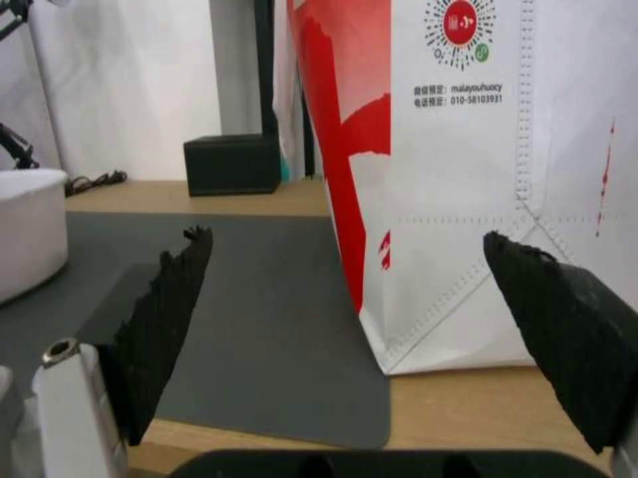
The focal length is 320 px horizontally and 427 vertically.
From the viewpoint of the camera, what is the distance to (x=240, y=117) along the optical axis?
95.6 cm

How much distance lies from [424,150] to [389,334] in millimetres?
108

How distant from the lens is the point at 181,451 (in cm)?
21.8

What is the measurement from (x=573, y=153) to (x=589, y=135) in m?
0.012

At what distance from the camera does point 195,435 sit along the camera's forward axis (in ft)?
0.744

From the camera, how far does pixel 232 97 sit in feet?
2.989

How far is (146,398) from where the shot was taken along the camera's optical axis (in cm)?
8.1

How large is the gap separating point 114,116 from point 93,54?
130mm

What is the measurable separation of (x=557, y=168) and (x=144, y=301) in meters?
0.248

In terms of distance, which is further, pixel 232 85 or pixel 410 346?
pixel 232 85

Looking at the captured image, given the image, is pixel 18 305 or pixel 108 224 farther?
pixel 108 224

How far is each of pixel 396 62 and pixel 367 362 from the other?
17.9cm

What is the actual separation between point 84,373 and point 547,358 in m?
0.116

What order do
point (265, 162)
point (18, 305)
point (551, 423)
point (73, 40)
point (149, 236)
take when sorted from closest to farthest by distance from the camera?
point (551, 423) < point (18, 305) < point (149, 236) < point (265, 162) < point (73, 40)

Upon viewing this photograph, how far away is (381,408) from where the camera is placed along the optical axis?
23.6 cm

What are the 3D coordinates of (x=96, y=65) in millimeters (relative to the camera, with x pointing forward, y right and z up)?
(896, -628, 363)

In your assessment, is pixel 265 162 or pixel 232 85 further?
pixel 232 85

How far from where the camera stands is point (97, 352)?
0.229 ft

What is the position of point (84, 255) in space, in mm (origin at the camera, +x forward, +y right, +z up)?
(496, -365, -19)

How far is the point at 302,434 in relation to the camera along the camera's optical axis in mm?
222

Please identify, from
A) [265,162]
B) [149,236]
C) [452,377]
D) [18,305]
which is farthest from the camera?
[265,162]

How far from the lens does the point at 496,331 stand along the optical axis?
244mm

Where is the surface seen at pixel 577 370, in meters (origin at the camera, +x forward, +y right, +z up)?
(0.082, 0.066, -0.025)
